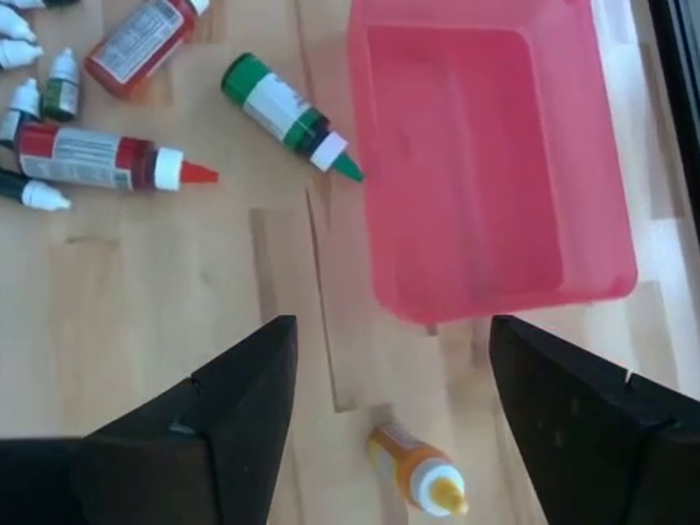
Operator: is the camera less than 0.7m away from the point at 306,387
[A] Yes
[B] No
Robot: [A] Yes
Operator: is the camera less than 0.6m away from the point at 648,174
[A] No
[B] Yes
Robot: [B] Yes
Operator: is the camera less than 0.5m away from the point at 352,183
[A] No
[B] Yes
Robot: [B] Yes
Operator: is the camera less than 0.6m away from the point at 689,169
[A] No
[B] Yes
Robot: [B] Yes
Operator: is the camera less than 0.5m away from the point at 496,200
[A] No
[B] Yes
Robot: [B] Yes
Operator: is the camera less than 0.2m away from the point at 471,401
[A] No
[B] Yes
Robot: [A] No
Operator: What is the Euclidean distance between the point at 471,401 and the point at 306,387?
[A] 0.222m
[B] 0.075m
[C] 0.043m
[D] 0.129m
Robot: [D] 0.129m
